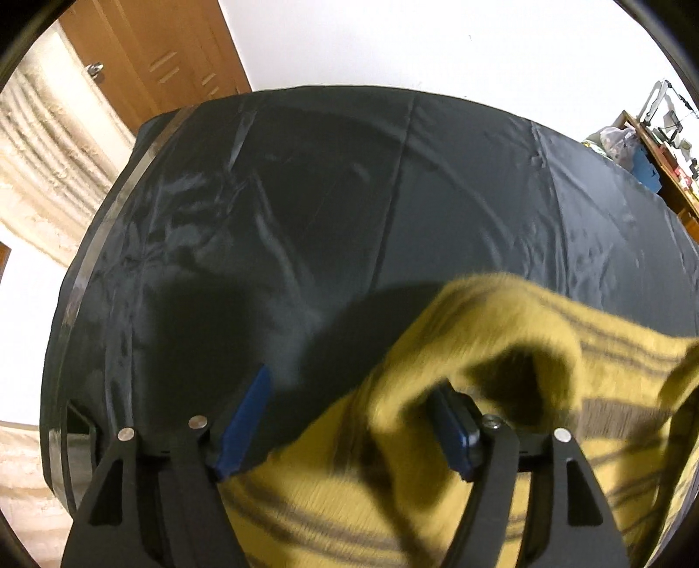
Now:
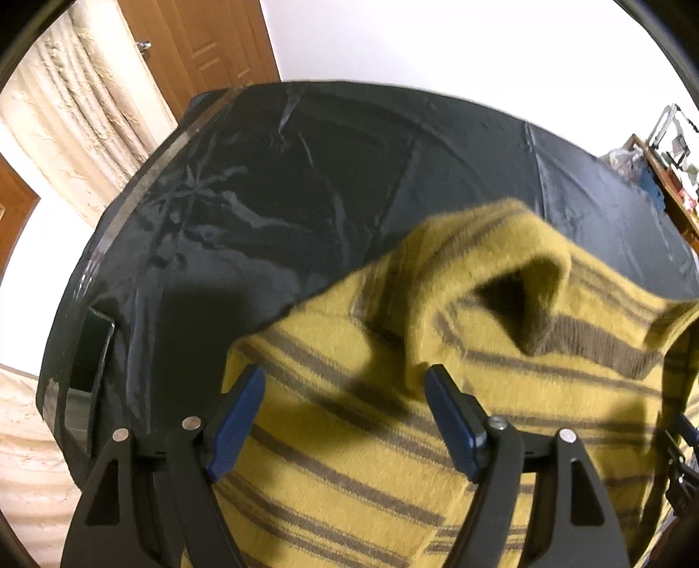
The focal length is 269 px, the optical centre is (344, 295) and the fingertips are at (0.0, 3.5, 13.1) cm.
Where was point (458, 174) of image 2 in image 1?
[456, 203]
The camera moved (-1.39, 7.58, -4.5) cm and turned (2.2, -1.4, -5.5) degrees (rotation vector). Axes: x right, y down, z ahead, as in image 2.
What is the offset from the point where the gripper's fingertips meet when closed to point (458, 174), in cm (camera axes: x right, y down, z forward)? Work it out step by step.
Match in image 1: (456, 203)
Lens distortion: too large to triangulate
Estimated depth: about 22.5 cm
Right of the camera: about 11.1 cm
Down from the camera: about -11.8 cm
Offset = (right, down, depth) - fingertips = (11.1, -11.8, 22.5) - (0.0, 3.5, 13.1) = (11.1, -15.3, 9.4) cm
Would closing now pinch that exact spot? no
